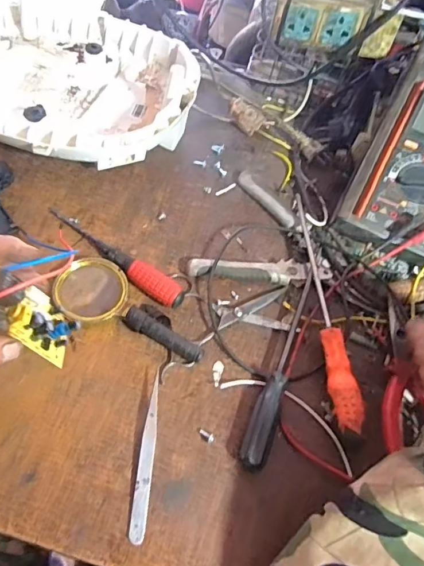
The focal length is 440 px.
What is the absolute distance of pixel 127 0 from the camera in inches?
71.88

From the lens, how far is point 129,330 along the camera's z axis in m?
0.394

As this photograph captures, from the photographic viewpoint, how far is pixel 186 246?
456mm

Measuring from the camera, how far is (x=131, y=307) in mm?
386

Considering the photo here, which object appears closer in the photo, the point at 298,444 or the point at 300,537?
the point at 300,537

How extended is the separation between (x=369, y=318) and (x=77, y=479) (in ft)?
0.986

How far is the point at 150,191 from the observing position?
483 millimetres

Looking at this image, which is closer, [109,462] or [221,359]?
[109,462]

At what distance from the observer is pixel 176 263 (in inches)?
17.34

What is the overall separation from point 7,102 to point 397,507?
530 mm

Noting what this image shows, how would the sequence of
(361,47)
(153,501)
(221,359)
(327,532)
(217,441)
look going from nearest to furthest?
(327,532)
(153,501)
(217,441)
(221,359)
(361,47)

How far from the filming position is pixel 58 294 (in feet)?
1.274

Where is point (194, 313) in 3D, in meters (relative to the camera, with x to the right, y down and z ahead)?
(-0.020, 0.027, 0.417)

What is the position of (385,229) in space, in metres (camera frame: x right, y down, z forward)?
(0.167, -0.056, 0.471)

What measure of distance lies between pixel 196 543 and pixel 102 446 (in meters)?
0.093

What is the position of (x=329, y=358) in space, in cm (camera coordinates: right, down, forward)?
(9.5, 6.3, 40.3)

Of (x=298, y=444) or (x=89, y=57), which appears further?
(x=89, y=57)

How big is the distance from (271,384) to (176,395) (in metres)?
0.079

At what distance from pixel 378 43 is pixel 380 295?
0.934 feet

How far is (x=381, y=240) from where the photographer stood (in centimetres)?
47.0

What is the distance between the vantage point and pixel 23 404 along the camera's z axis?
0.340 metres

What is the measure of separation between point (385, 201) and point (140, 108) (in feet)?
0.968

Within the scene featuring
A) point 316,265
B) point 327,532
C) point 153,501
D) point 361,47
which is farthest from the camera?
point 361,47
